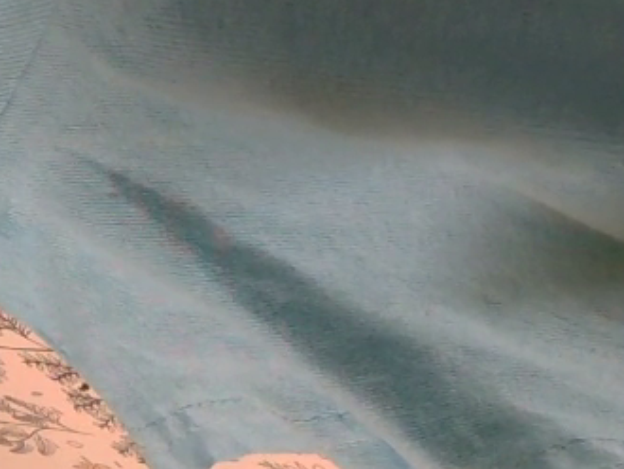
Range to the spot at pixel (137, 246)?
(1) 0.132 meters (2) 0.228 meters (3) 0.077 meters (4) 0.393 meters
1

So is the spot at pixel (165, 31) further from the camera than 0.04 meters, would you say?
(1) No (2) Yes
2

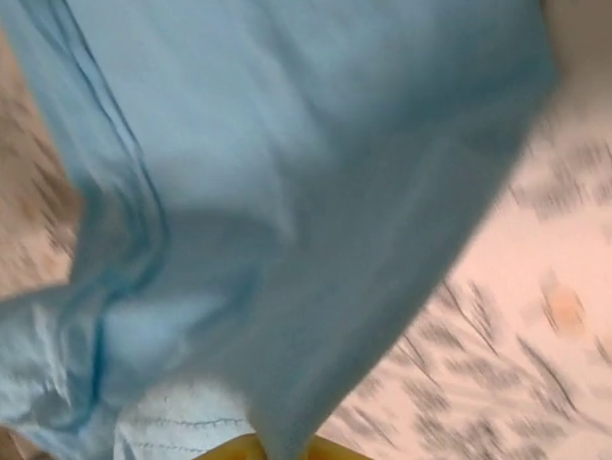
Range to the spot at pixel (11, 447)?
(1) 1.797 meters (2) 0.676 meters (3) 1.102 meters
2

So is the spot at pixel (474, 317) further from the camera than 0.4 meters, would you say?
(1) Yes (2) No
2

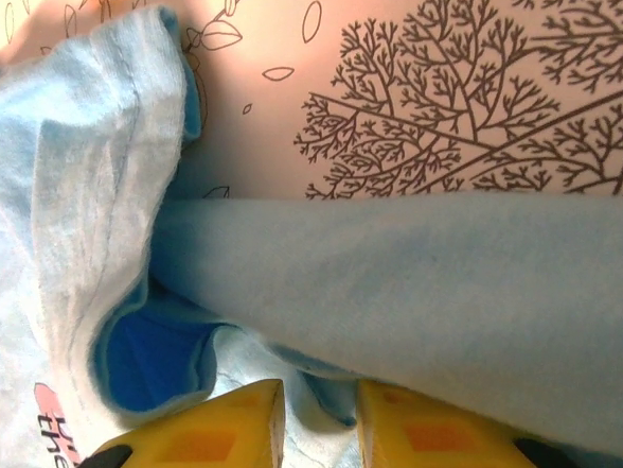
Range to the spot at pixel (337, 166)?
(1) 0.085 meters (2) 0.187 meters (3) 0.411 meters (4) 0.039 meters
1

So is the spot at pixel (413, 227) further from the camera than 0.06 meters, would you say?
(1) Yes (2) No
1

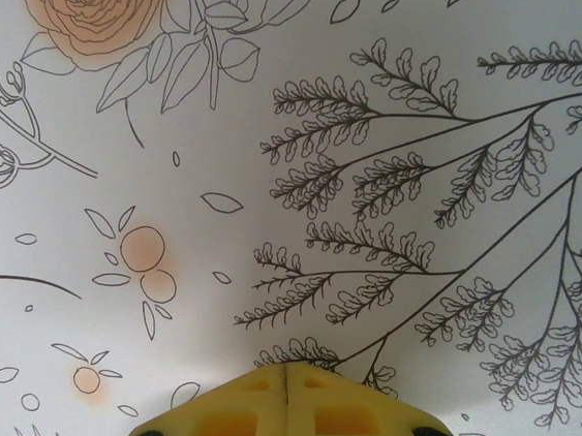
Range to the spot at pixel (462, 9)?
(1) 0.239 meters (2) 0.077 meters (3) 0.135 meters
2

So is the spot at pixel (390, 75) further from the camera than 0.04 meters, would you say?
(1) Yes (2) No
1

